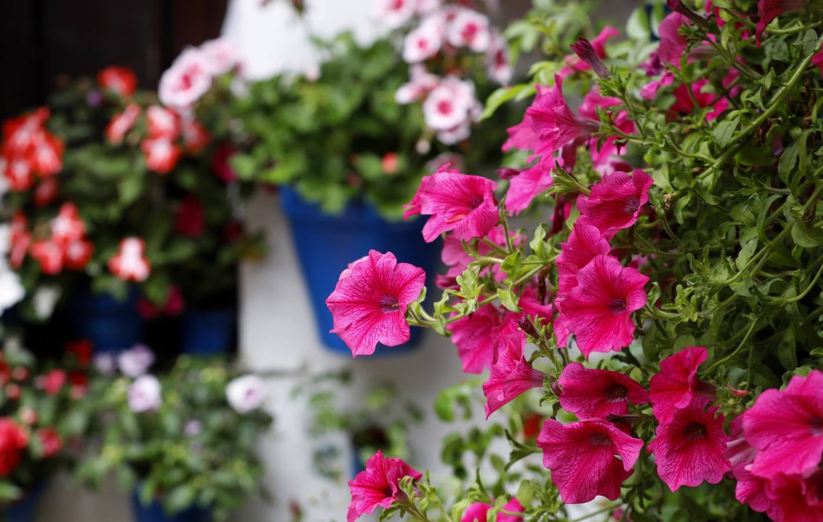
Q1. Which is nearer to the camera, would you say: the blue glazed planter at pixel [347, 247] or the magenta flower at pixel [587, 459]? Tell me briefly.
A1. The magenta flower, it seems.

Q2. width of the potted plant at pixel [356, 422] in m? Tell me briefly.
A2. Maybe 0.17 m.

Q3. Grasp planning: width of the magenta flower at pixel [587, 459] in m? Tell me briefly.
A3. About 0.06 m across.

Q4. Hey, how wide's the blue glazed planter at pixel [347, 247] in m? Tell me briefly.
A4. The blue glazed planter at pixel [347, 247]: about 0.22 m.

